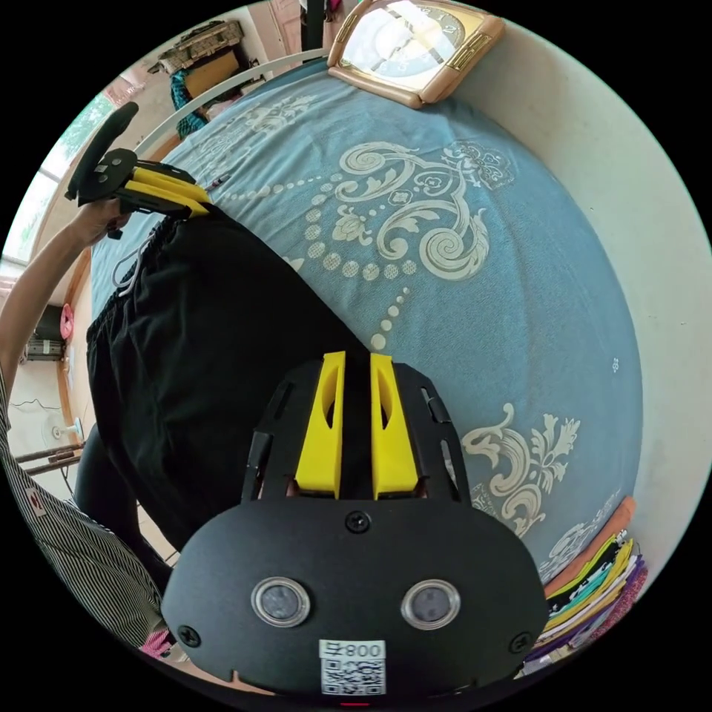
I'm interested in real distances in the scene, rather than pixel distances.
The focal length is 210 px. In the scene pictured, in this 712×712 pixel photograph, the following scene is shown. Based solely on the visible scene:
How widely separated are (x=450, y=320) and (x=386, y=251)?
8.7 cm

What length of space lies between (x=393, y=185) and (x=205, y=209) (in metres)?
0.222

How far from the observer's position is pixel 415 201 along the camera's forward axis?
17.6 centimetres

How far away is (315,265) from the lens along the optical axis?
0.182 m

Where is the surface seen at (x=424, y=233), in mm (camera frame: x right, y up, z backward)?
(65, 126, -176)

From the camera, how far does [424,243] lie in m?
0.176

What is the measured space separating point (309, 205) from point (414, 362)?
0.640ft

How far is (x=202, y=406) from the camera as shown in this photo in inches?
6.81

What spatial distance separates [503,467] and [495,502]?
0.157 ft

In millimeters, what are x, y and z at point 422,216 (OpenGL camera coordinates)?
(65, 148, -176)

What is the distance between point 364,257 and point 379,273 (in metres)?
0.021

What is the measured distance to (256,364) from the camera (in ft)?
0.575

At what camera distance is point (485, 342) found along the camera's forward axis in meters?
0.174

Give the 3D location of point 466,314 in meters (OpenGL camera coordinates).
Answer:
(0.099, 0.044, -0.175)

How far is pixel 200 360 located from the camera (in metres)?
0.172

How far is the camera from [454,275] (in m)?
0.175

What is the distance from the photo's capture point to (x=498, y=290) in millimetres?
172

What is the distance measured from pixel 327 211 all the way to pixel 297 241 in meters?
0.046
